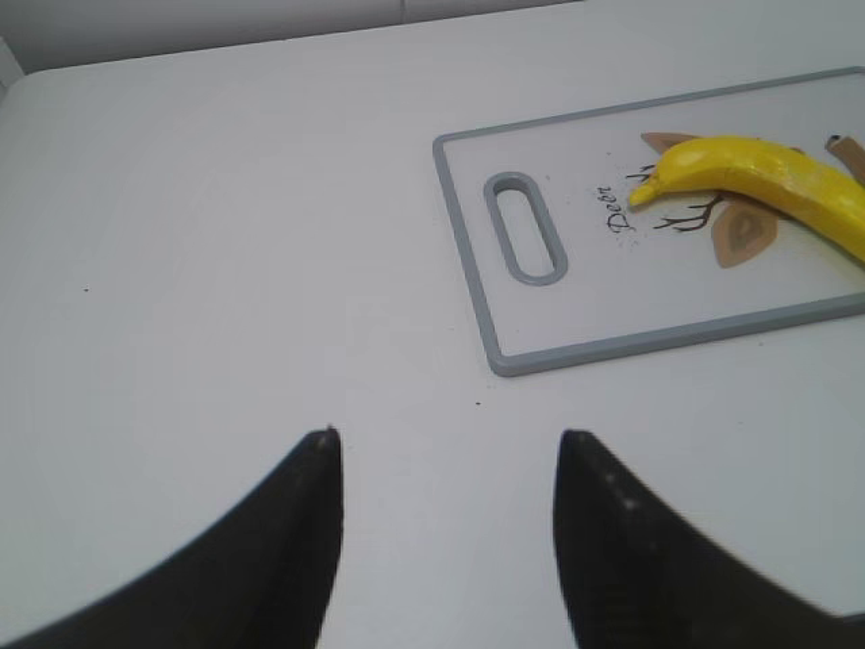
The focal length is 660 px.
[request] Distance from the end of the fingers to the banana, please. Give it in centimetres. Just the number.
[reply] 39.4
